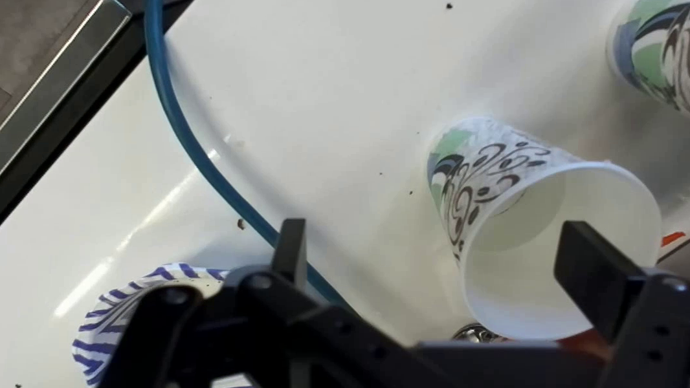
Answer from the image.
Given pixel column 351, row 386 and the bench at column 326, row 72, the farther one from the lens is the bench at column 326, row 72.
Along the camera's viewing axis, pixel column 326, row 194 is 302 mm out.
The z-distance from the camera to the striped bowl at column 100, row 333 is 291 mm.
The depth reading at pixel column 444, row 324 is 361 mm.
